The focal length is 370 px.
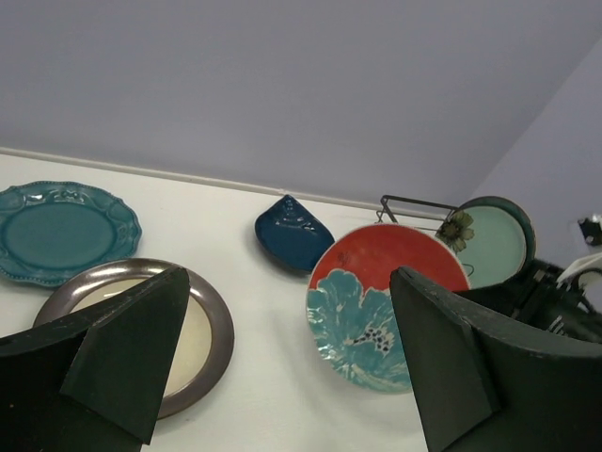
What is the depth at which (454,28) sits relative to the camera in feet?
2.307

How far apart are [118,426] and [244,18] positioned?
64.1 cm

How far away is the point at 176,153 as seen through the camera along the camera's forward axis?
0.729 meters

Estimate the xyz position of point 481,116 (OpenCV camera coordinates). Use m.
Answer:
(0.423, -0.274, 0.869)

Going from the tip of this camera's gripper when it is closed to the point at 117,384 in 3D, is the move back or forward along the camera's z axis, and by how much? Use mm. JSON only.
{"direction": "back", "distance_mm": 56}

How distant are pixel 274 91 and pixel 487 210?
0.492 m

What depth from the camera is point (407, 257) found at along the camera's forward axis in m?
0.477

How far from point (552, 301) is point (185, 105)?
628mm

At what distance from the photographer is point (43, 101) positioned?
59.9 centimetres

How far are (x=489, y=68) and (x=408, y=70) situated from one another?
0.639 ft

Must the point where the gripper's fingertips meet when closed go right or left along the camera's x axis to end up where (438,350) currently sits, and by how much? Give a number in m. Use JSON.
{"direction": "right", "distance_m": 0.043}

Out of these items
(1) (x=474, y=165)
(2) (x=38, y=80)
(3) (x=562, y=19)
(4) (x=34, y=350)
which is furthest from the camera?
(1) (x=474, y=165)

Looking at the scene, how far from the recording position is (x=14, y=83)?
572 mm

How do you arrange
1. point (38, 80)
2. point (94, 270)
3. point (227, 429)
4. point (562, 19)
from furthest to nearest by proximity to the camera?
point (562, 19) > point (38, 80) > point (94, 270) > point (227, 429)

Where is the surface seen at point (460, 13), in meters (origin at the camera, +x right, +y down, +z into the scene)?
(0.295, -0.410, 0.686)

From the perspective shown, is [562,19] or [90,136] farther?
[562,19]

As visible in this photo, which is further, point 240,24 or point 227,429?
point 240,24

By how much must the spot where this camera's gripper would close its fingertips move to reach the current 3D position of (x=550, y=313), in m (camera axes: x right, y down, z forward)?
(0.232, 0.058, 0.184)

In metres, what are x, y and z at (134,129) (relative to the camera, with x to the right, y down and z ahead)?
(-0.312, -0.188, 0.674)

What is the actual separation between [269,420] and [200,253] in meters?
0.280

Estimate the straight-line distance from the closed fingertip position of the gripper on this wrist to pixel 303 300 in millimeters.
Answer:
471

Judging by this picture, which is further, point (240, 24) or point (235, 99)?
point (235, 99)

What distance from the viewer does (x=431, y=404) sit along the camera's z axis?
10.7cm

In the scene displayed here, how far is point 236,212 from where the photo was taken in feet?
2.358

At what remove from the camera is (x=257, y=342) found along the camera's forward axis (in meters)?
0.518

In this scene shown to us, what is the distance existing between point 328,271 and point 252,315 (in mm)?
138

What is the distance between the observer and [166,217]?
2.082ft
